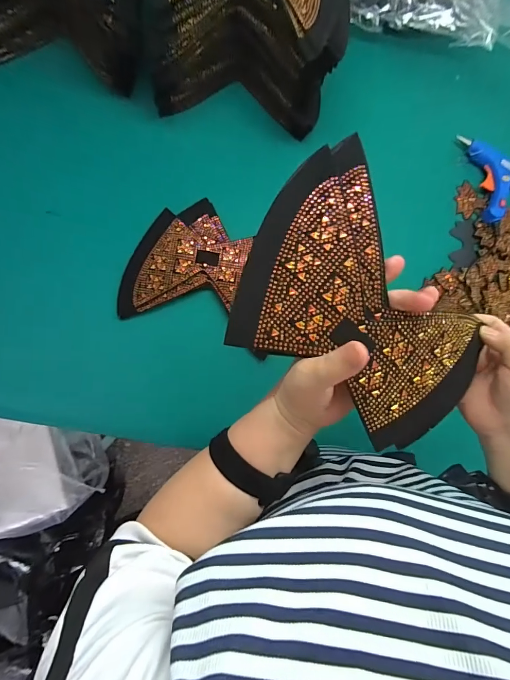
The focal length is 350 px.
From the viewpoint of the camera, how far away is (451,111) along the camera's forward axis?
1.800ft

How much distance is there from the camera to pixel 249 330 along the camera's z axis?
0.25 metres

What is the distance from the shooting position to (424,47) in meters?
0.56

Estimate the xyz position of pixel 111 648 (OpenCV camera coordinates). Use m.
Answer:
(-0.077, 0.167, 0.194)

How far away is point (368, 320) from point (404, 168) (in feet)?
1.58

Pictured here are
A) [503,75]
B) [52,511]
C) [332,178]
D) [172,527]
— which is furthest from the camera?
[52,511]

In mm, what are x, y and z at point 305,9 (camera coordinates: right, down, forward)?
(57, -361, 384)

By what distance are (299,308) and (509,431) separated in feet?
0.71

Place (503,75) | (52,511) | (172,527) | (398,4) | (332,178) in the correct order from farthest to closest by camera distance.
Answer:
1. (52,511)
2. (503,75)
3. (398,4)
4. (172,527)
5. (332,178)

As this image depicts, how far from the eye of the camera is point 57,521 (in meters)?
0.80

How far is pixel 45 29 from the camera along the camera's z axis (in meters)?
0.54

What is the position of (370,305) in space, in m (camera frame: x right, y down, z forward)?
(0.085, -0.025, 0.253)

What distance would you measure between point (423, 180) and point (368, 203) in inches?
16.31

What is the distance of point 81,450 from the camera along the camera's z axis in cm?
87.6

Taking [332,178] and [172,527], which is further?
[172,527]

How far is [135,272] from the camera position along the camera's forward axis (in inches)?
19.92

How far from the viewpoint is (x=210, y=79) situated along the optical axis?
0.51 m

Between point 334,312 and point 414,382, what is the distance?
0.277ft

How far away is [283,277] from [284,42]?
1.201ft

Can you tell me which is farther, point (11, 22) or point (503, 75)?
point (503, 75)

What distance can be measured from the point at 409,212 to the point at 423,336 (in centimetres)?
42.1

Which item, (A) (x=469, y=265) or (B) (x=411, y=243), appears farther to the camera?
(B) (x=411, y=243)

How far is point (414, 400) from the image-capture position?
26.5 cm
